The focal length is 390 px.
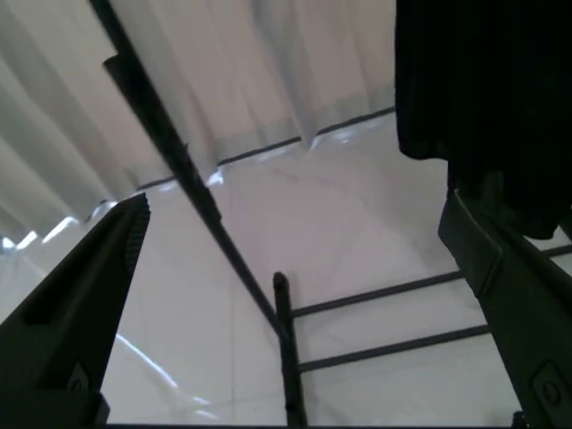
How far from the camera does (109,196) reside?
1.477 meters

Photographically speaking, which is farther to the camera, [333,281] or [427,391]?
[333,281]

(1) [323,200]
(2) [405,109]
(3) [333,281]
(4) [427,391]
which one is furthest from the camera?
(1) [323,200]

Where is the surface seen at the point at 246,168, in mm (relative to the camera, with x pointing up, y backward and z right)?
(171, -1442, -151)

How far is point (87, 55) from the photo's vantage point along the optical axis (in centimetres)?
115.4

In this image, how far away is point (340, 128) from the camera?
1.434 metres

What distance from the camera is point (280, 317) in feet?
3.164

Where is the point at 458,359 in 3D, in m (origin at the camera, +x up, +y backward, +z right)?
(-0.302, -0.821, 0.357)

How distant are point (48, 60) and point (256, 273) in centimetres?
93.0

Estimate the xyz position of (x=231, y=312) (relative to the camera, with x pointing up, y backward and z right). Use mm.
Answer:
(-267, -1042, -148)

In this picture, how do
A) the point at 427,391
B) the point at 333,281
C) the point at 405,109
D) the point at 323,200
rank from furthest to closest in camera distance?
the point at 323,200 → the point at 333,281 → the point at 427,391 → the point at 405,109

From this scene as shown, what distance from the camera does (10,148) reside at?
4.106ft

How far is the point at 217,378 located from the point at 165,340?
20.6 centimetres

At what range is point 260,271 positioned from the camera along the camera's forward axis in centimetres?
111.3

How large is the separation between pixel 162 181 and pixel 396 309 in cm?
101.3

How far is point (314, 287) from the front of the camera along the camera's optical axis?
1033 mm

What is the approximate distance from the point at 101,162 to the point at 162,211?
0.981 ft

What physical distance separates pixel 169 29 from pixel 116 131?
1.426 feet

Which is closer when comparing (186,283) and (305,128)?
(186,283)

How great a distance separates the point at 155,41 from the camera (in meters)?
1.139

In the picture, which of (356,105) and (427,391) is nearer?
(427,391)

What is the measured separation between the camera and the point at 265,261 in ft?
3.717

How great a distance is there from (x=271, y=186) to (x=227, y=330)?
533 millimetres
